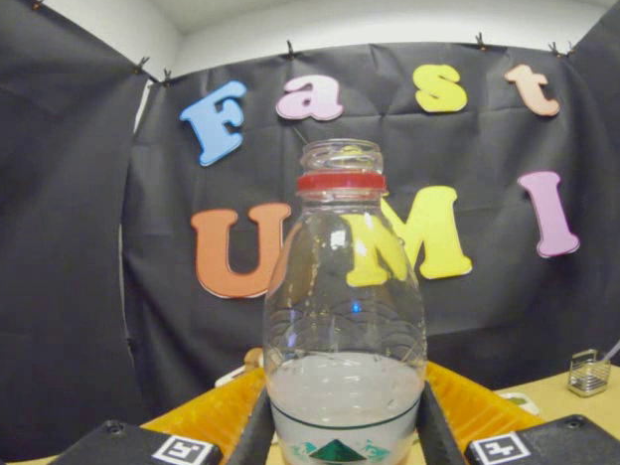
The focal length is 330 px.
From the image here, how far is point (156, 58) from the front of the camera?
1.334m

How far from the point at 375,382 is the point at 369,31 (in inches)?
59.68

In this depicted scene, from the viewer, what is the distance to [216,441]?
0.267ft

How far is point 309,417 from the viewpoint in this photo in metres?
0.094

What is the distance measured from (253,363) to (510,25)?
1835 mm

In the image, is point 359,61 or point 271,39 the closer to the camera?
point 359,61

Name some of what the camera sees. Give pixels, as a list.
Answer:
- clear plastic bottle [344, 314]

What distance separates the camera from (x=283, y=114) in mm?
1062

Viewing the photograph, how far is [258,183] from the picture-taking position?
1004 millimetres

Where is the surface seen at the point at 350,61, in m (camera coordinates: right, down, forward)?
(0.137, -0.755, 1.082)

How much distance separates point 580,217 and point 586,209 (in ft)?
0.159

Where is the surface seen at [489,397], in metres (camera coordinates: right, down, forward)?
(0.064, 0.070, 0.091)

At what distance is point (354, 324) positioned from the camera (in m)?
0.096

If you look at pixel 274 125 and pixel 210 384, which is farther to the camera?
pixel 274 125

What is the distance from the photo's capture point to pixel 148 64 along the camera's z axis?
124.5cm

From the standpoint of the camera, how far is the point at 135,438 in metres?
0.066

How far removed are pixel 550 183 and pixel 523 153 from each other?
0.146m

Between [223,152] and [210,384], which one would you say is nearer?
[210,384]
